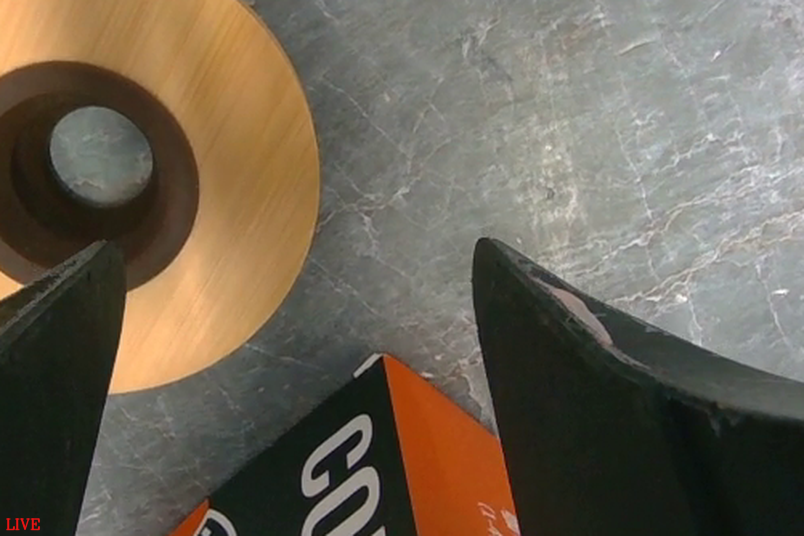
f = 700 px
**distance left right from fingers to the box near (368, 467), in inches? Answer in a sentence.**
I'd say 0.7 in right.

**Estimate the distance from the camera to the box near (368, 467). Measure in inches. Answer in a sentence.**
The depth is 6.4 in.

